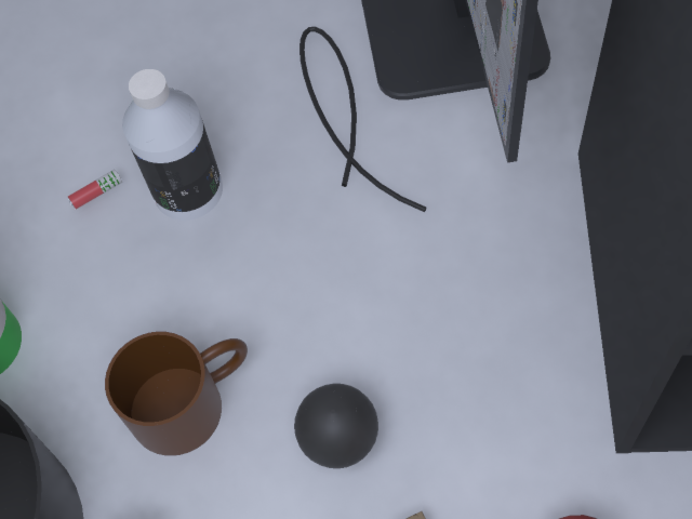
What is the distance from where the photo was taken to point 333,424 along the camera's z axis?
811mm

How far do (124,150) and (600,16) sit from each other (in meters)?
0.49

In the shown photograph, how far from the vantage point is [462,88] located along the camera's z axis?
101.9 centimetres

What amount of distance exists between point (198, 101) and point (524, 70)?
40.1cm

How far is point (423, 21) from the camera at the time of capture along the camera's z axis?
105.6 centimetres

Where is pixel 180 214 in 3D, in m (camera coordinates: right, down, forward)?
(-0.151, -0.041, 0.972)

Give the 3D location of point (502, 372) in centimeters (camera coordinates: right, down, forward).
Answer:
(13.1, 9.5, 89.0)

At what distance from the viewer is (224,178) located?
3.275 feet

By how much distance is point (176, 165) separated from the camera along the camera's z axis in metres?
0.90

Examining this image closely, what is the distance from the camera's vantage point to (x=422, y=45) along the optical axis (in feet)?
3.42

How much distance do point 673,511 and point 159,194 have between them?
1.660ft

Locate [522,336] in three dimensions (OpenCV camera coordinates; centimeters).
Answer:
(15.0, 6.6, 90.4)

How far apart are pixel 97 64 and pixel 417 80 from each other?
1.058 feet

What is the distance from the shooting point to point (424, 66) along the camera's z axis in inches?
40.56

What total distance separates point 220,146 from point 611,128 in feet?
1.25

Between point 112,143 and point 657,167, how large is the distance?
55.3cm

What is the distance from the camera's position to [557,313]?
0.91m

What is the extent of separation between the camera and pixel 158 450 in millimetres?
867
